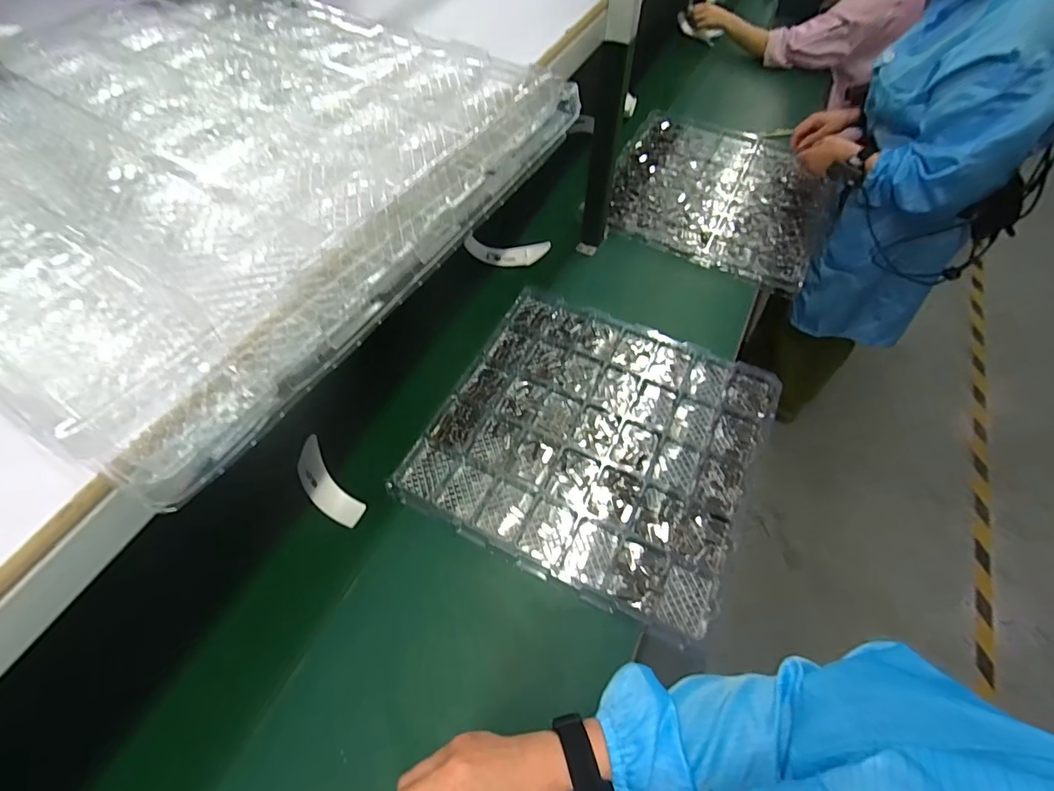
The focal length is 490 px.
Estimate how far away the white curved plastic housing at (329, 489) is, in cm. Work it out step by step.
Edge pixels: (301, 451), (355, 526)
Physical span: about 14.5 cm
Span in pixels = sqrt((355 - 301)^2 + (526 - 451)^2) = 92 px
Distance = focal length * physical span / span in pixels = 490 * 14.5 / 92 = 77.2 cm
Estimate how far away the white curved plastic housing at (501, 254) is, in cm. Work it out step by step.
Edge pixels: (463, 244), (549, 251)
Physical span: about 18.9 cm
Span in pixels = sqrt((549 - 463)^2 + (251 - 244)^2) = 86 px
Distance = focal length * physical span / span in pixels = 490 * 18.9 / 86 = 107.7 cm
